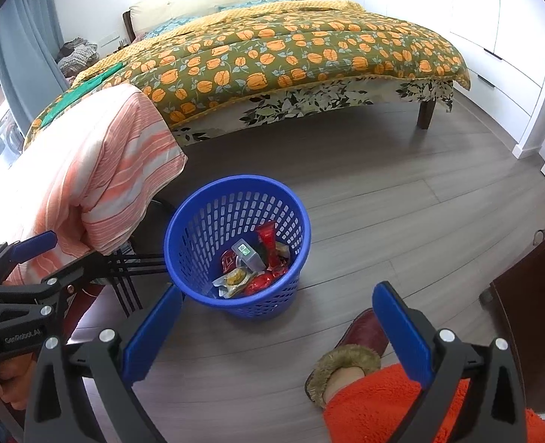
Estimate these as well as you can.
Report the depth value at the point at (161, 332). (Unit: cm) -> It's about 8.3 cm away.
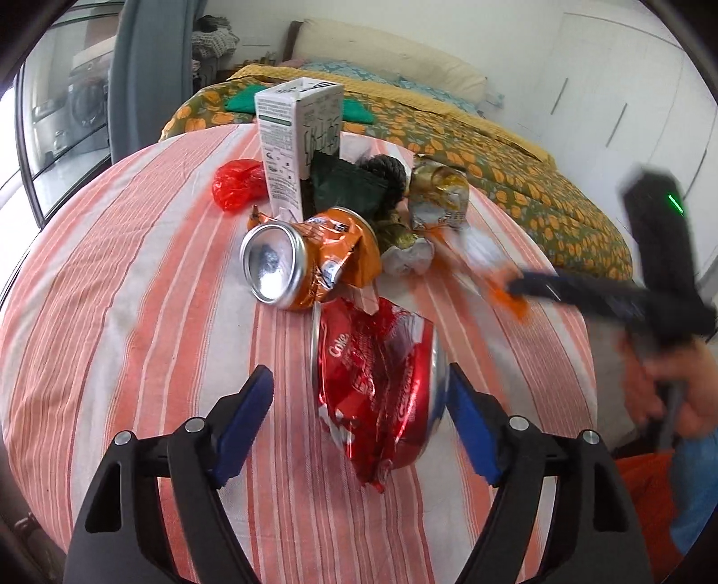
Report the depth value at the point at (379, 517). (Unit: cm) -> It's about 10.3 cm away.
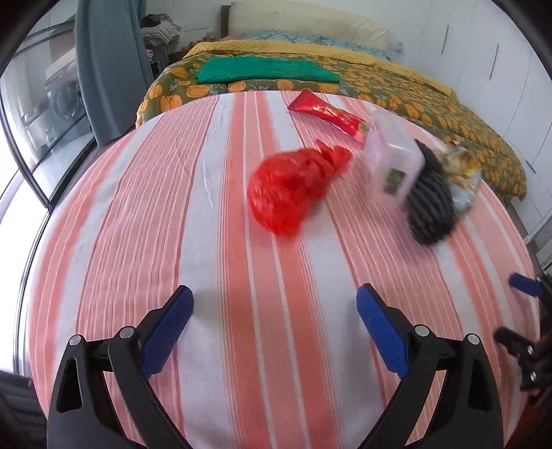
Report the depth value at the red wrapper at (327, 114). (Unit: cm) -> It's about 23.7 cm away.
